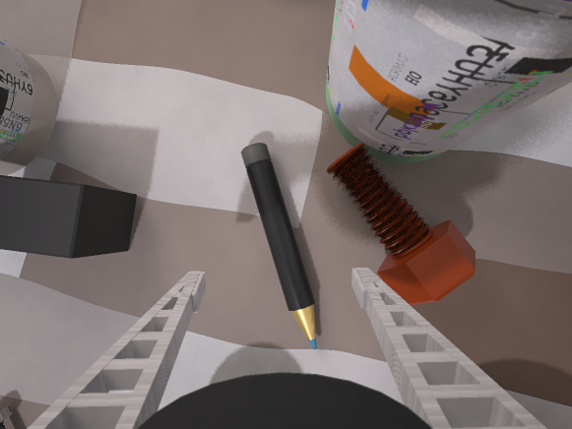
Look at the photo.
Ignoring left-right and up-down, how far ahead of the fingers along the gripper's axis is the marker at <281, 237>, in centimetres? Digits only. 2
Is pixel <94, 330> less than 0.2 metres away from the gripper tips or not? yes
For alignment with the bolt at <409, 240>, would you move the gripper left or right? right
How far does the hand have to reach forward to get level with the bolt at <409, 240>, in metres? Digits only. 0.01
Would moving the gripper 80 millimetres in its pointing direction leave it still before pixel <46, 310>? no
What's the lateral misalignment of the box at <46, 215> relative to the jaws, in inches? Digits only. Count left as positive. +3
